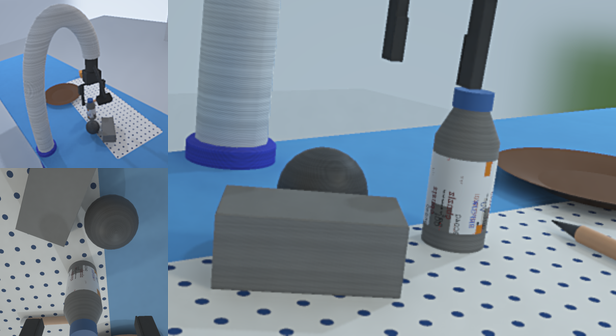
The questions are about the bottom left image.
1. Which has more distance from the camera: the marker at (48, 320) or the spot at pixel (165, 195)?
That's the marker at (48, 320).
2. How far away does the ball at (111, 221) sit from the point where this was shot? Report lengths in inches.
6.1 inches or so.
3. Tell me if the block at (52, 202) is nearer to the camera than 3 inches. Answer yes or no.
no
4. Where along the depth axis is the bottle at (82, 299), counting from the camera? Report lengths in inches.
About 6.9 inches.
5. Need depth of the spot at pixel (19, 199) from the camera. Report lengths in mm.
Looks like 205 millimetres.
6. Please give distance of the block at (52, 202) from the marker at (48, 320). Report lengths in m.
Approximately 0.235 metres.
